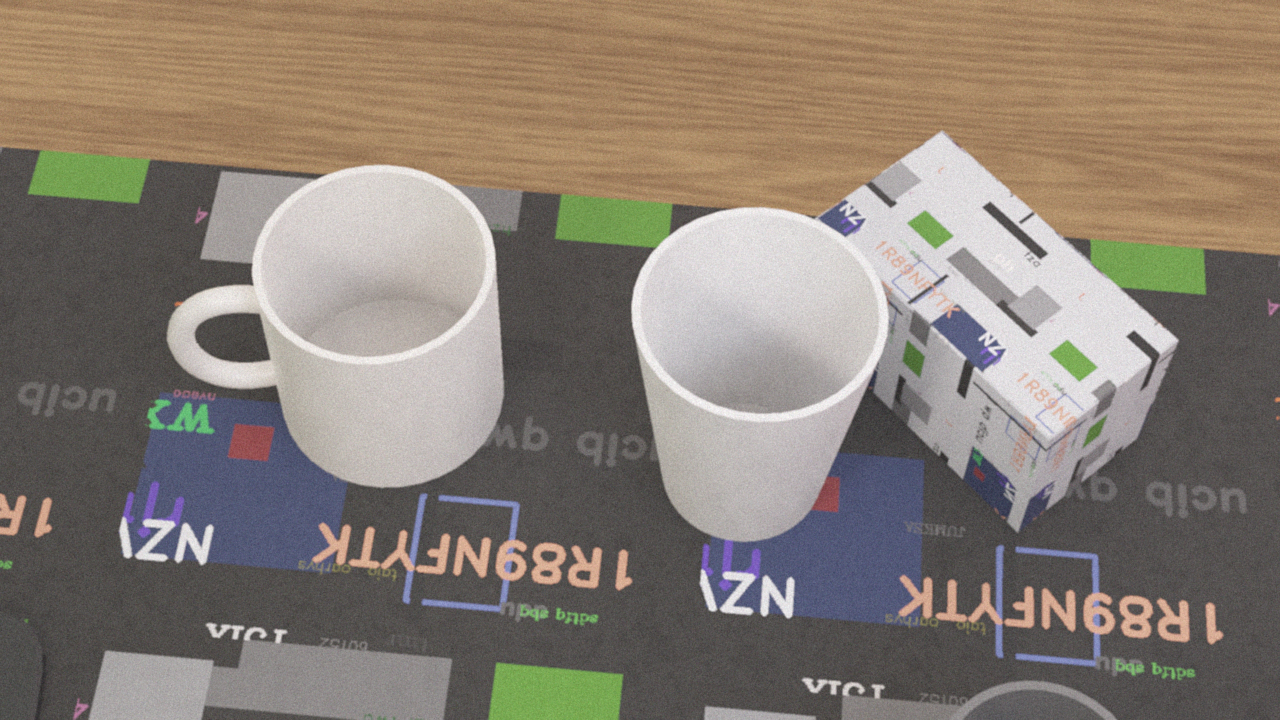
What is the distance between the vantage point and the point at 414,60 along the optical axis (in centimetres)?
211.5

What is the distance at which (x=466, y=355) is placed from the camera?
31.92 inches

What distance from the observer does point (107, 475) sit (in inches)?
33.96

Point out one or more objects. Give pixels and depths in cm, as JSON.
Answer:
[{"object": "mug", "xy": [369, 298], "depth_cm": 90.0}]

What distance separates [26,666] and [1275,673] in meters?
0.46

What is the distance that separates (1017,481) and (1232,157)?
1325 millimetres

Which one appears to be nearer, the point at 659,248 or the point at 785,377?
the point at 659,248

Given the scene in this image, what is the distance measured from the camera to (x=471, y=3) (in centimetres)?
215.4

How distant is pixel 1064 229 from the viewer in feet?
6.63

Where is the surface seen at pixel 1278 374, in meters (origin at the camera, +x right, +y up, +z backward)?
(0.258, -0.006, -0.896)

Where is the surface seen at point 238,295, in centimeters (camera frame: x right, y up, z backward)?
(-14.7, 2.4, -81.4)

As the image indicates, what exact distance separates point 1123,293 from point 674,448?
0.18 m

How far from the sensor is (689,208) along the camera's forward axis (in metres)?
0.94

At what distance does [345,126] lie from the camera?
2.07 meters

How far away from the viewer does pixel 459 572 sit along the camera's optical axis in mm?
843

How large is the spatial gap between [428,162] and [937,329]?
4.201 feet

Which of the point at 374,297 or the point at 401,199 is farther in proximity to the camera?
the point at 374,297

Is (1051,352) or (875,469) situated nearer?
(1051,352)
